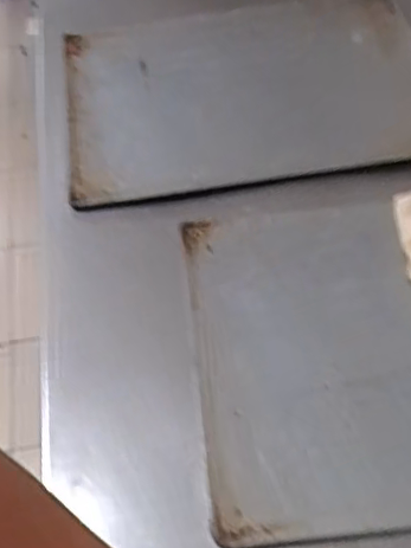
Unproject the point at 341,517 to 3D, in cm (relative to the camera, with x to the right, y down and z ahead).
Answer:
(10.5, 18.8, 50.5)

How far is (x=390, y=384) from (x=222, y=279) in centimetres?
18.8

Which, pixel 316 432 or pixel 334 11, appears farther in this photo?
pixel 334 11

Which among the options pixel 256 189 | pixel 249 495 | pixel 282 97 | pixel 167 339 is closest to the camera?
pixel 249 495

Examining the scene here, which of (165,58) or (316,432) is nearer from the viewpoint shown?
(316,432)

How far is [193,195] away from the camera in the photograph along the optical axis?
0.73m

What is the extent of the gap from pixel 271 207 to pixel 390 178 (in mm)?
139

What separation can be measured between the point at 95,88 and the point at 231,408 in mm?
474

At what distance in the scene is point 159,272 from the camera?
2.190 feet

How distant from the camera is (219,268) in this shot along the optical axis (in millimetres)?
666

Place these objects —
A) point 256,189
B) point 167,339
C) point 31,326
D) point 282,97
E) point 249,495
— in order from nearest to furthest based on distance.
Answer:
point 249,495 → point 167,339 → point 256,189 → point 282,97 → point 31,326

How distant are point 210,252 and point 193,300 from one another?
0.193ft

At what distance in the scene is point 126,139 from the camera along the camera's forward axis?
82.5 cm

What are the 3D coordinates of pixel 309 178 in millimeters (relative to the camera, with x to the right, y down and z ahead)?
(115, -106, 734)

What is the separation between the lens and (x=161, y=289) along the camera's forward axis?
2.150 feet

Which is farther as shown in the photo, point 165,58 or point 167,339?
point 165,58

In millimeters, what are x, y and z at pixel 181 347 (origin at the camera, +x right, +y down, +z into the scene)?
(-22, 68, 610)

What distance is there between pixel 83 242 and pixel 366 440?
1.169 ft

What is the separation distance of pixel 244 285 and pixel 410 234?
178mm

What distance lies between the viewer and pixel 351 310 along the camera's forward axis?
63.4 centimetres

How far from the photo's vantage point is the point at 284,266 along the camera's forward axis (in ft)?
2.18

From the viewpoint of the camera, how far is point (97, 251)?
27.48 inches

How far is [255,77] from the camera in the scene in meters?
0.90
